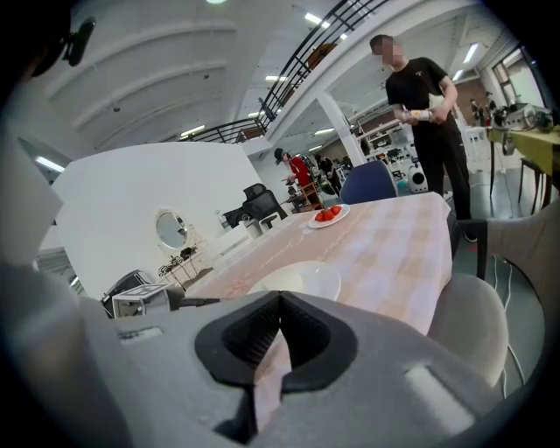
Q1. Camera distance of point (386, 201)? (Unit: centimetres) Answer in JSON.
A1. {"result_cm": 31.4}

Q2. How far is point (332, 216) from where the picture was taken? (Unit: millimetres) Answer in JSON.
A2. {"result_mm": 393}

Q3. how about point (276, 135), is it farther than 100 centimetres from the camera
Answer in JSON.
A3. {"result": true}

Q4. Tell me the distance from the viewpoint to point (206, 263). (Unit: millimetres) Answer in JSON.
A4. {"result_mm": 1513}

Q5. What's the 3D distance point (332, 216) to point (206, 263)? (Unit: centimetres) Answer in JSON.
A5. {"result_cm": 164.7}

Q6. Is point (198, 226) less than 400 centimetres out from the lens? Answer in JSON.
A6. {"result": true}

